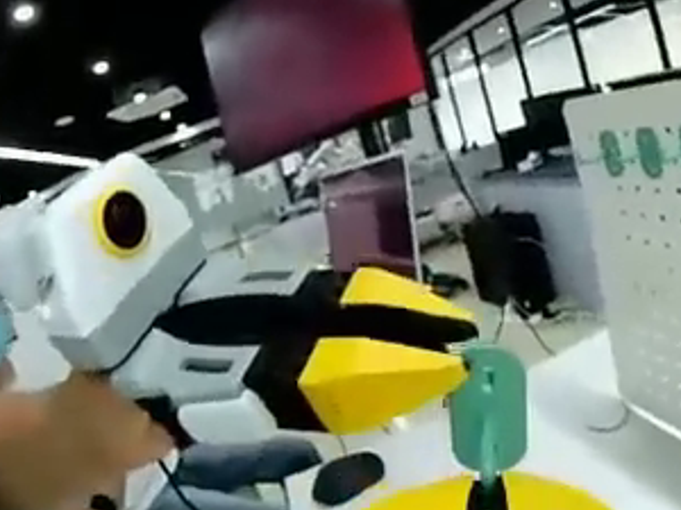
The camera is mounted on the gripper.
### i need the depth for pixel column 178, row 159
In this image, the depth of pixel column 178, row 159 is roughly 20.5 ft.

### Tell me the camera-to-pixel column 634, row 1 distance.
Pixel column 634, row 1 appears at a camera distance of 10.0 ft.

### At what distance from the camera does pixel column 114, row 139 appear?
The estimated depth of pixel column 114, row 139 from the camera is 18.9 ft.

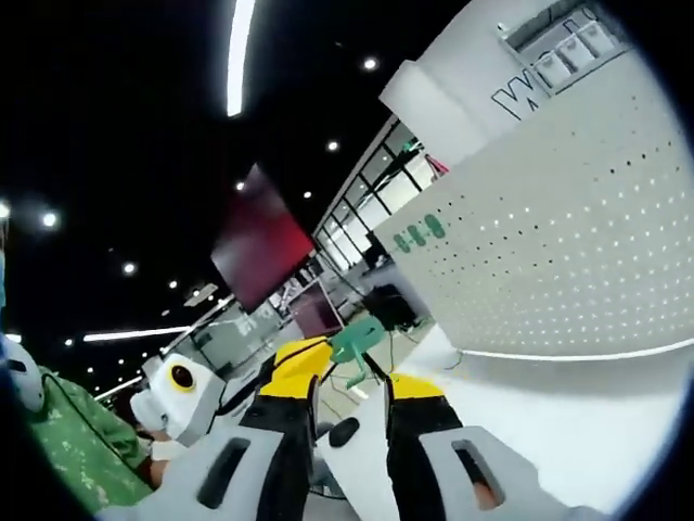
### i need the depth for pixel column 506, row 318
In this image, the depth of pixel column 506, row 318 is roughly 1.1 ft.

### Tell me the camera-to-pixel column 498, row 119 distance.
Pixel column 498, row 119 appears at a camera distance of 5.5 ft.

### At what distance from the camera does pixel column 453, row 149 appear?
The estimated depth of pixel column 453, row 149 from the camera is 7.0 ft.

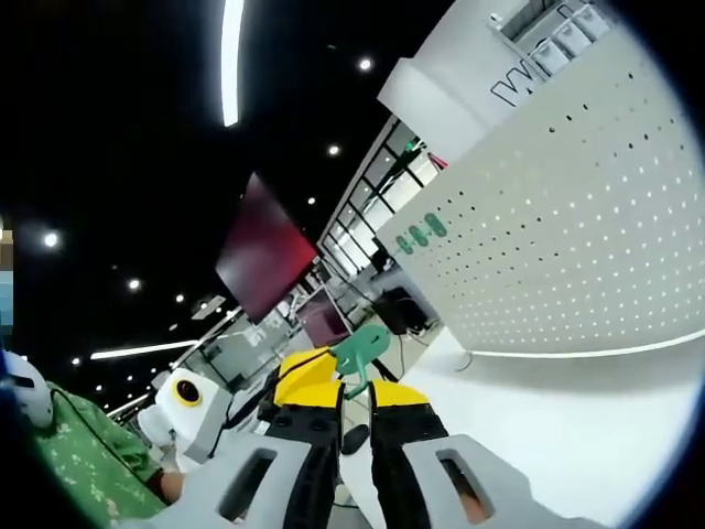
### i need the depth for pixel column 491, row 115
In this image, the depth of pixel column 491, row 115 is roughly 5.7 ft.

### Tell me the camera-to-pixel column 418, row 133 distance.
Pixel column 418, row 133 appears at a camera distance of 7.7 ft.

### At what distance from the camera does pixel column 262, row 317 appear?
The estimated depth of pixel column 262, row 317 from the camera is 3.1 ft.

